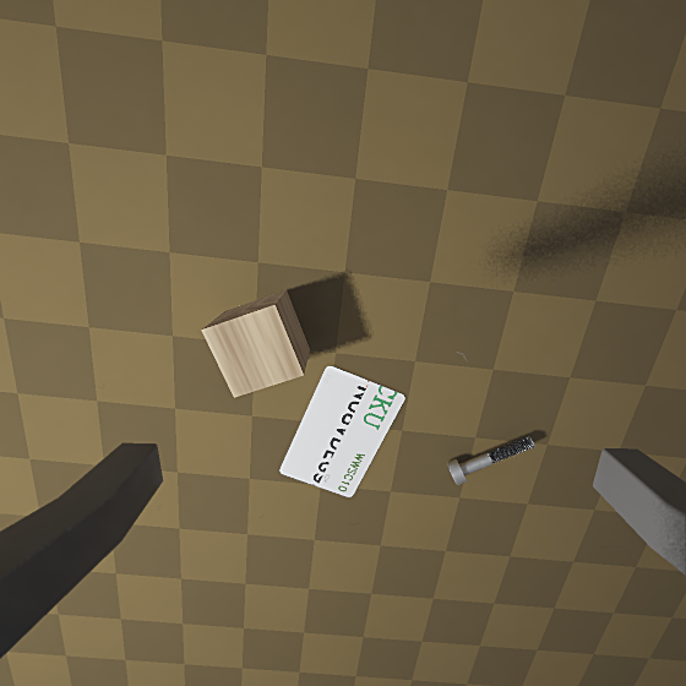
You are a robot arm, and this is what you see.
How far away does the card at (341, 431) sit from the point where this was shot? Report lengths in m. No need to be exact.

Approximately 0.24 meters.

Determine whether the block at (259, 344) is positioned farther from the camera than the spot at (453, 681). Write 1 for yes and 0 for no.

0

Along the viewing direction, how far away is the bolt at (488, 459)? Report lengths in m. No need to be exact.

Approximately 0.24 meters.

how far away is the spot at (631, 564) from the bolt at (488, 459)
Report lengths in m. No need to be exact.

Approximately 0.16 meters.

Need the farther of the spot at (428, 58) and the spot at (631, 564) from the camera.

The spot at (631, 564).

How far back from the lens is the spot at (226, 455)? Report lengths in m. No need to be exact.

Approximately 0.25 meters.

